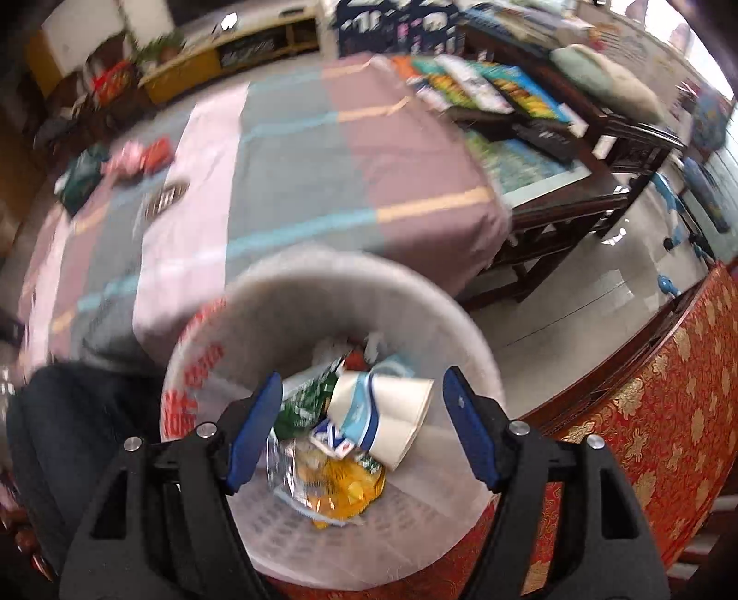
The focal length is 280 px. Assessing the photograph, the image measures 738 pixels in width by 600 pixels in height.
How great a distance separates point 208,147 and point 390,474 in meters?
0.522

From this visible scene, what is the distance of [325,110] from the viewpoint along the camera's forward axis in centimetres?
36.1

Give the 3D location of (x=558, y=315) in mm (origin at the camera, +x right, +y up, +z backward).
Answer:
(566, -47, -693)

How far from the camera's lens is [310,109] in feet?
1.201

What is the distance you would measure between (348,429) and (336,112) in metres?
0.415

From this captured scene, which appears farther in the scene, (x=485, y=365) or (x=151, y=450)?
(x=485, y=365)

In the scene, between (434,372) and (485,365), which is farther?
(434,372)

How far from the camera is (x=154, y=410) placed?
280mm

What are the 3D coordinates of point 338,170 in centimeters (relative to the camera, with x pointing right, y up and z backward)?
(-3.0, 14.6, -29.8)

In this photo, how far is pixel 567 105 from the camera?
341mm

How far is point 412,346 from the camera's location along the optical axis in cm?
27.2

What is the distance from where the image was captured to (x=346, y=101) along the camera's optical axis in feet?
1.211

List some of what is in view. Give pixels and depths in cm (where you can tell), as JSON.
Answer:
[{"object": "paper cup", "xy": [388, 420], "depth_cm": 23.7}, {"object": "red patterned cloth", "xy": [646, 439]}, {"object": "trash bin", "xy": [461, 323], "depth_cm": 20.7}]

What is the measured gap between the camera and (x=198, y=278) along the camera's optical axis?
25.2 cm

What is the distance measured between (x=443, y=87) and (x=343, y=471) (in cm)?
53.5

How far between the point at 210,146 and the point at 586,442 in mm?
516

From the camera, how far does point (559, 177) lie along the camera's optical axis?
0.298m

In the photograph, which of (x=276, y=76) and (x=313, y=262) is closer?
(x=313, y=262)
